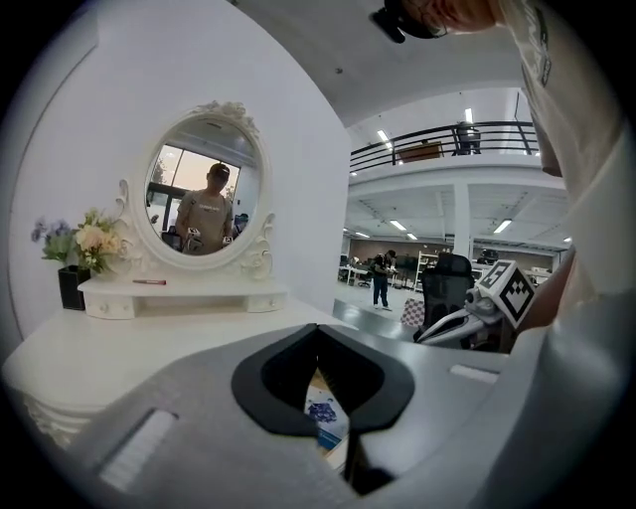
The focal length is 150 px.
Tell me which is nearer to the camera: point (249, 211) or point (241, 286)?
point (241, 286)

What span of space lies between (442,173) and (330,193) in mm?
2506

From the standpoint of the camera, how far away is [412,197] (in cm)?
294.6

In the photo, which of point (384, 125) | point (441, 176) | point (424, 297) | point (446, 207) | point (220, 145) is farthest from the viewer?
point (384, 125)

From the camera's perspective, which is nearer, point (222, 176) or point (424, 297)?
point (222, 176)

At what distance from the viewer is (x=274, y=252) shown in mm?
729

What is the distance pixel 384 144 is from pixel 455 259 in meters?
3.353

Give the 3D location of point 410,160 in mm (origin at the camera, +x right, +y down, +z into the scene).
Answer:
(1952, -1934, 2576)

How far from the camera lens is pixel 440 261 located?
1.039 metres

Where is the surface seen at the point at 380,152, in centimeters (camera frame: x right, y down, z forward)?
(150.7, -244.0, 312.2)

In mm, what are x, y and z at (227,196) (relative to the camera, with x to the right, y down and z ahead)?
(-397, -240, 566)

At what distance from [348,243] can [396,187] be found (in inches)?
119.60

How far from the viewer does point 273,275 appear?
0.731 metres

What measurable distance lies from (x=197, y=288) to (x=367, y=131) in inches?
230.49

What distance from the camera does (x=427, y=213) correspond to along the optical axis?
3512 mm

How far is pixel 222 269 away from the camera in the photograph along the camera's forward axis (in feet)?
1.796

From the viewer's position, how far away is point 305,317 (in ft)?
1.928

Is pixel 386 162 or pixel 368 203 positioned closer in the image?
pixel 386 162

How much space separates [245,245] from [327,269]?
59.8 centimetres

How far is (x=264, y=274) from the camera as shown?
683 mm

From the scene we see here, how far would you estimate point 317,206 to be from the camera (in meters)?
0.921

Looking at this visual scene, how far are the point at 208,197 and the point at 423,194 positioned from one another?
11.573ft

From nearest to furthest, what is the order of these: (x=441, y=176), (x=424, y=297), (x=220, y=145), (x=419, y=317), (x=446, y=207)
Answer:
(x=220, y=145) < (x=424, y=297) < (x=441, y=176) < (x=419, y=317) < (x=446, y=207)
